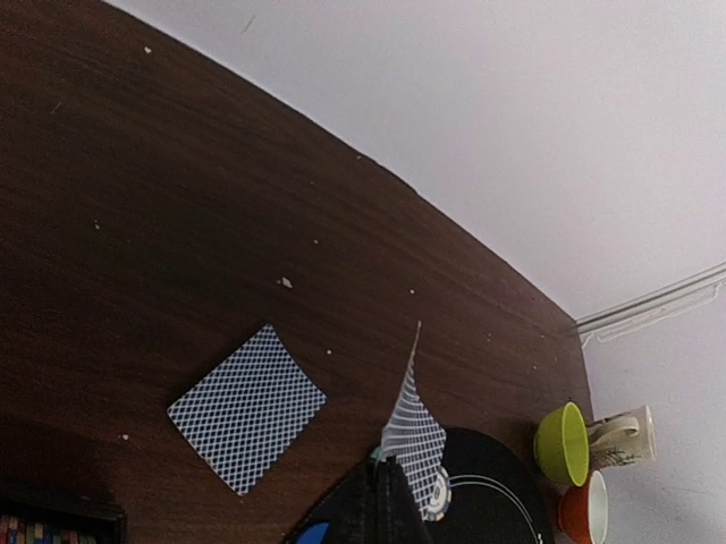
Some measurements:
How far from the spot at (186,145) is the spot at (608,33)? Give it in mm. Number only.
371
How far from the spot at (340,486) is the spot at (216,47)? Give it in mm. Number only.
354
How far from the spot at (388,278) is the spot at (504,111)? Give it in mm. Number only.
208
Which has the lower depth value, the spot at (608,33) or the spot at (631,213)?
spot at (608,33)
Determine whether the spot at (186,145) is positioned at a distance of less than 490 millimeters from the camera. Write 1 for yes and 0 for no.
1
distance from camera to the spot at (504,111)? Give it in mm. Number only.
345
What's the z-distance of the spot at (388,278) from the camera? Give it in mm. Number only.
335
